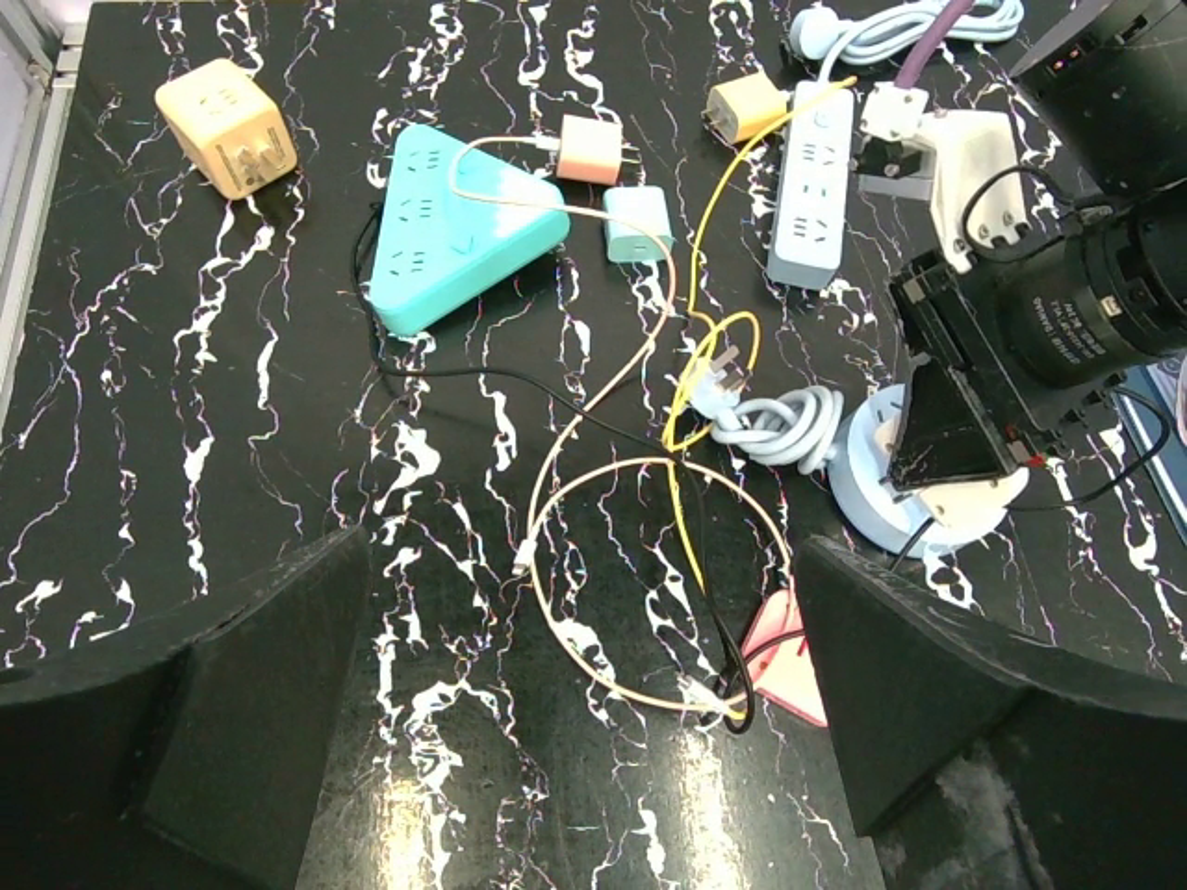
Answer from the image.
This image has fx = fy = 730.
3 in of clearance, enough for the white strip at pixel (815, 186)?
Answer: yes
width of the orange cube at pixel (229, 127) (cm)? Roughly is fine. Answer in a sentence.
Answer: The real width of the orange cube at pixel (229, 127) is roughly 7 cm.
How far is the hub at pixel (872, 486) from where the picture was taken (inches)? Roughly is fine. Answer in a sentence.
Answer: The z-distance from the camera to the hub at pixel (872, 486) is 16 in.
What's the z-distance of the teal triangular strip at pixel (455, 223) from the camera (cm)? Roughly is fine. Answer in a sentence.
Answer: The camera is separated from the teal triangular strip at pixel (455, 223) by 45 cm.
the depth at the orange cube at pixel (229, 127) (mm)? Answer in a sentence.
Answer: The distance between the lens and the orange cube at pixel (229, 127) is 447 mm.
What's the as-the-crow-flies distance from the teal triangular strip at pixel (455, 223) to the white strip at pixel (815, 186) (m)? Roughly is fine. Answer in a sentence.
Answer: The Euclidean distance from the teal triangular strip at pixel (455, 223) to the white strip at pixel (815, 186) measures 0.25 m.
